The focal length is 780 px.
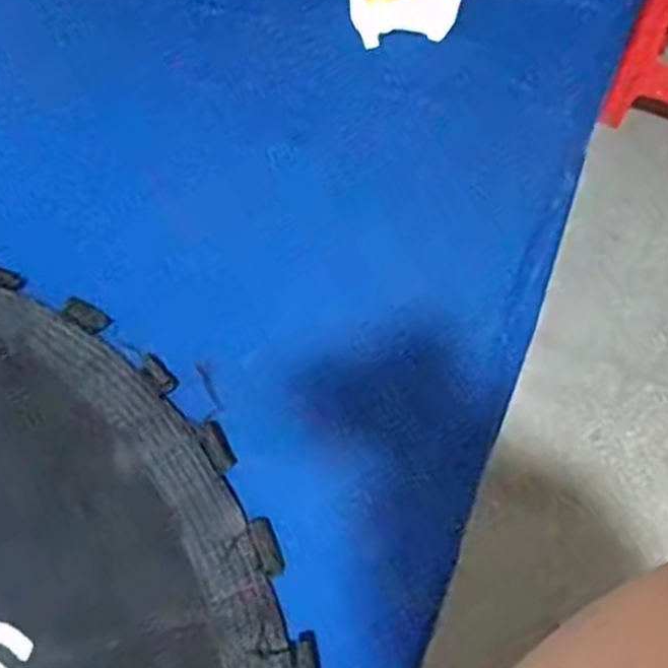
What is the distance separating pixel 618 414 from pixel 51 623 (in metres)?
1.193

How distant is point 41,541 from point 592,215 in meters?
1.498

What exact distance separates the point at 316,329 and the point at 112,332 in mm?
152

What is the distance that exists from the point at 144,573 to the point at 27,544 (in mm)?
79

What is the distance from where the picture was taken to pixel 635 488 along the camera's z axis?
1.330 meters

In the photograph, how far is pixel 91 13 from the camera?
3.165 feet

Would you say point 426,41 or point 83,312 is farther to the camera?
point 426,41

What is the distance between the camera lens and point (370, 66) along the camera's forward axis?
851 mm

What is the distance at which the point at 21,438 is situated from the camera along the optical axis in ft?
1.761

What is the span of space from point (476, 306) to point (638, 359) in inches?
38.27

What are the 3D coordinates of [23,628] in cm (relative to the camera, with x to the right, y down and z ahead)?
(-17.8, 16.9, 45.8)

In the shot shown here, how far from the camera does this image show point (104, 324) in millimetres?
590

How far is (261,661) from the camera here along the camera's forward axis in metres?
0.429

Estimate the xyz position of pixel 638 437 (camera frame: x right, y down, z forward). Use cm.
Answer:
(55.5, 18.8, 139.2)

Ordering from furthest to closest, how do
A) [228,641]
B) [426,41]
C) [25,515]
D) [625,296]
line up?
1. [625,296]
2. [426,41]
3. [25,515]
4. [228,641]

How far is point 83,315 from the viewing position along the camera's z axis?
594 millimetres

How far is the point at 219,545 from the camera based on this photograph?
1.558 feet

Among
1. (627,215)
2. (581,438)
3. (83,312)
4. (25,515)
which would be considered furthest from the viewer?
(627,215)

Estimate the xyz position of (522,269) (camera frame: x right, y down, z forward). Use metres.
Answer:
(0.162, -0.056, 0.660)

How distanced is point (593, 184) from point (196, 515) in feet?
4.909

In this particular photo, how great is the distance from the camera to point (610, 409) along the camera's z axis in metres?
1.438

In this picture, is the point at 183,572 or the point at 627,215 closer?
the point at 183,572

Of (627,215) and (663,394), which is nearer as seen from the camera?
(663,394)
